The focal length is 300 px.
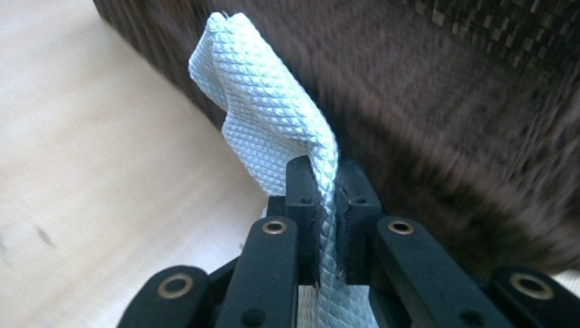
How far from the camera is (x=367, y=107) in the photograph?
0.110 meters

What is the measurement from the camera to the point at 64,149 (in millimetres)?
214

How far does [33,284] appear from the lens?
16.6cm

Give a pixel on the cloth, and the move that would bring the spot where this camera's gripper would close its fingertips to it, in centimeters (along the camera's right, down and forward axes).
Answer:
[266, 115], offset (-1.8, -2.5, -0.8)

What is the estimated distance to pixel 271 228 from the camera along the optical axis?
0.074 metres

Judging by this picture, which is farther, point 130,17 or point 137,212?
point 130,17

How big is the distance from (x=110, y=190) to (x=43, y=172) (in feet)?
0.166

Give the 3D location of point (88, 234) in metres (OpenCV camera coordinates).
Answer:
(-0.125, 0.044, 0.182)

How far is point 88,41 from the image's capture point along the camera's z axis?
27.6 centimetres

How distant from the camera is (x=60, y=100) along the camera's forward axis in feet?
0.777

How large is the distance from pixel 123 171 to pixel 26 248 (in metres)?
0.068

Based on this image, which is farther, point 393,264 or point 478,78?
point 478,78

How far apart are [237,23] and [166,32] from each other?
12.2 centimetres

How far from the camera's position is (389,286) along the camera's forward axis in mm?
70

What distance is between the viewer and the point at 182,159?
214mm

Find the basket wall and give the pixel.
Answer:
(443, 123)

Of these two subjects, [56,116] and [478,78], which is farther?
[478,78]

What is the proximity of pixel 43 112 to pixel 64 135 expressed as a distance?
1.29 inches

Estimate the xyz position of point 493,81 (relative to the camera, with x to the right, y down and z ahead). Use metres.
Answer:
(0.178, -0.073, 0.259)
